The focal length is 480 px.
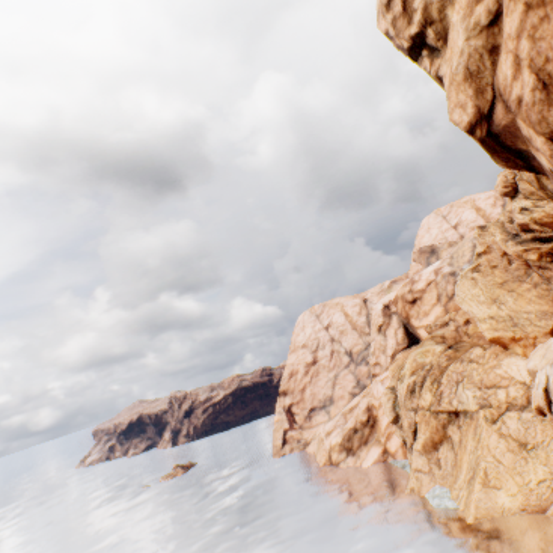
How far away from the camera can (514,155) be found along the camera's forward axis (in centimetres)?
737

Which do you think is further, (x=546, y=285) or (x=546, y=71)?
(x=546, y=285)

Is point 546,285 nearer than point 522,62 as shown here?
No

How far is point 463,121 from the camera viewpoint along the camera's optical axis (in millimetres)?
7740

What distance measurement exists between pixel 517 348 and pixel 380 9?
185ft

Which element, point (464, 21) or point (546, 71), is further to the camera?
point (464, 21)

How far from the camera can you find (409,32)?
10.2 meters

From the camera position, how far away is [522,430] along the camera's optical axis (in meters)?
52.5

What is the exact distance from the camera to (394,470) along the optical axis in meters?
72.1

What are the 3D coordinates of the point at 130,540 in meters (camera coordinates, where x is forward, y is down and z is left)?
(83.53, 40.59, 22.55)

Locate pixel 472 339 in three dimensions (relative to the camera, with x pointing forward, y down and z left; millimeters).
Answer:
(69270, 8739, -28349)

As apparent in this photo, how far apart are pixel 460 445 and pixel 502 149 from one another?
59137mm

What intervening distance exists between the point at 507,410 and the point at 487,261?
17.4 metres

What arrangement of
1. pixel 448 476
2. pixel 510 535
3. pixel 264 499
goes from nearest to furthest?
pixel 510 535 < pixel 448 476 < pixel 264 499

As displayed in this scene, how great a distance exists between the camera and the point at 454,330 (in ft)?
235

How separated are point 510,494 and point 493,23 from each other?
2097 inches

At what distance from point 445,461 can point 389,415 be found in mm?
11249

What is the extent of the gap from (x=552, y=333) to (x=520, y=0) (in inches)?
2120

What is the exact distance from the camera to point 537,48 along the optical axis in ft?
18.6

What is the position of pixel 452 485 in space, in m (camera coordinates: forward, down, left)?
(56.98, 23.36, -20.24)

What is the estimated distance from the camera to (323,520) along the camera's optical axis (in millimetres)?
63610

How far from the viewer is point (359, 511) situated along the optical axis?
62263 mm

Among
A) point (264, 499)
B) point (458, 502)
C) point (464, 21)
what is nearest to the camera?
point (464, 21)
